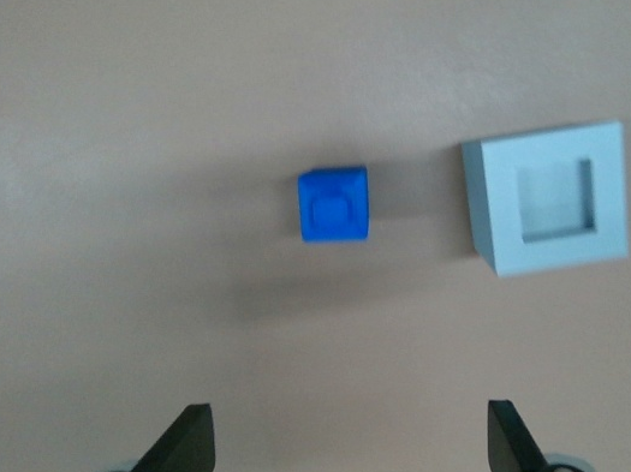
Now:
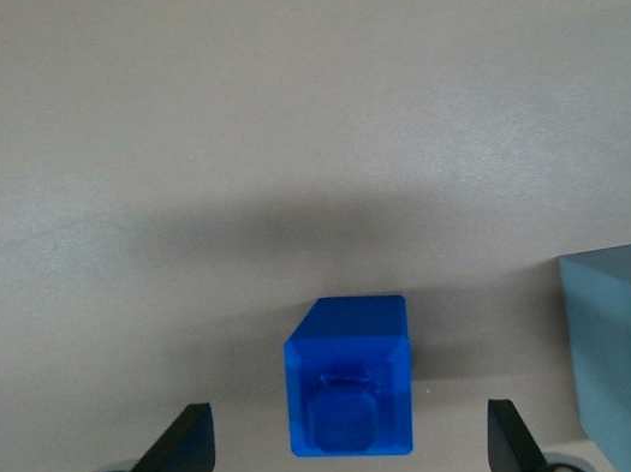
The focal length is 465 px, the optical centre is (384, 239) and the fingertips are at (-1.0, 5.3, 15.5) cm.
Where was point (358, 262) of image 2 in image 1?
[337, 146]
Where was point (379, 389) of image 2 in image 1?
[349, 199]
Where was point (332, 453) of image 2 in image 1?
[326, 232]
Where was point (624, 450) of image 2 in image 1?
[485, 243]
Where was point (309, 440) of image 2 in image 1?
[313, 228]
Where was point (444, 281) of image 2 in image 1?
[390, 158]
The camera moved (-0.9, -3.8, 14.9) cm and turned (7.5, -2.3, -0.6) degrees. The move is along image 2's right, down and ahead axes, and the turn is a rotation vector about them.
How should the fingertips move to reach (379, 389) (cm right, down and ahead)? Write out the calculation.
In image 1: (349, 199)
Lens distortion: small
Without the rotation = (349, 199) rotated by (-7.5, 2.3, 0.6) degrees = (368, 260)
Shift in y = 260 - 389 = -129 px
Pixels from centre = 260 - 239 = 21 px
Depth = (focal length * move down - pixels from centre * move ahead) / shift = (465 * (-3.8) - 21 * 14.9) / (-129) = (-1767 - 312.9) / (-129) = -2079.9 / (-129) = 16.1 cm
Right of the camera = (x - centre x) * depth / focal length = (379 - 384) * 16.1 / 465 = -0.2 cm
Down from the camera = (y - centre y) * depth / focal length = (389 - 239) * 16.1 / 465 = 5.2 cm
Offset = (right, down, depth) - fingertips = (-0.2, 5.2, 16.1) - (-1.0, 5.3, 15.5) = (0.8, -0.1, 0.6) cm
If I closed now, would that point be between the fingertips? maybe
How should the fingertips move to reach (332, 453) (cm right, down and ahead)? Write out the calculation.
In image 1: (326, 232)
Lens distortion: small
Without the rotation = (326, 232) rotated by (-7.5, 2.3, 0.6) degrees = (344, 293)
Shift in y = 293 - 453 = -160 px
Pixels from centre = 293 - 239 = 54 px
Depth = (focal length * move down - pixels from centre * move ahead) / shift = (465 * (-3.8) - 54 * 14.9) / (-160) = (-1767 - 804.6) / (-160) = -2571.6 / (-160) = 16.1 cm
Right of the camera = (x - centre x) * depth / focal length = (332 - 384) * 16.1 / 465 = -1.8 cm
Down from the camera = (y - centre y) * depth / focal length = (453 - 239) * 16.1 / 465 = 7.4 cm
Offset = (right, down, depth) - fingertips = (-1.8, 7.4, 16.1) - (-1.0, 5.3, 15.5) = (-0.8, 2.1, 0.6) cm
If I closed now, would that point be between the fingertips? no
